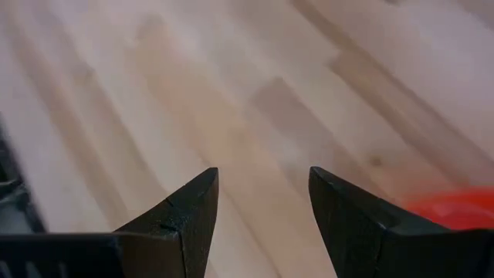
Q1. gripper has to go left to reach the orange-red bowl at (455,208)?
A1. No.

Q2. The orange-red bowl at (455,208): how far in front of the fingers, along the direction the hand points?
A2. Approximately 0.033 m.

